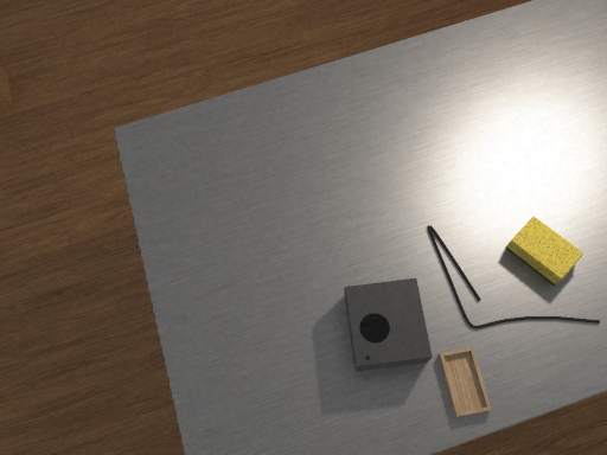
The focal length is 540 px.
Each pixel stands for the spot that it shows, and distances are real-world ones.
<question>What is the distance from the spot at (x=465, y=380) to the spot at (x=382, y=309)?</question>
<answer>about 15.4cm</answer>
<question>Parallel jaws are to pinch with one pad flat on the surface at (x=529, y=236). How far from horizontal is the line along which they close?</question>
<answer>about 90°</answer>
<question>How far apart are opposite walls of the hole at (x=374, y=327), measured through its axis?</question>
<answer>about 4.2cm</answer>
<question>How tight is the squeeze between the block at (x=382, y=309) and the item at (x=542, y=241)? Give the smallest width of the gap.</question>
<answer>about 16.1cm</answer>
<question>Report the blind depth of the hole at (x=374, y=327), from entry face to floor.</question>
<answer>about 3.9cm</answer>
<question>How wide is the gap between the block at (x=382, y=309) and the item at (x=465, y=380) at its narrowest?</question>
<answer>about 1.8cm</answer>
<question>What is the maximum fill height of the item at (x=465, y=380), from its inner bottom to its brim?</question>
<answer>about 0.8cm</answer>
